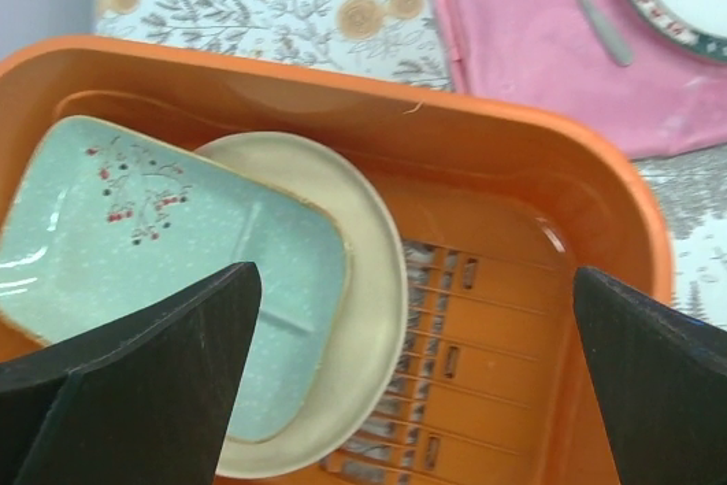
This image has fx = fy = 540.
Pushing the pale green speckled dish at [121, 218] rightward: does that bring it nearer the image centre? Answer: yes
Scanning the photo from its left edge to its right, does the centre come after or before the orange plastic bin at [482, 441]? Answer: before
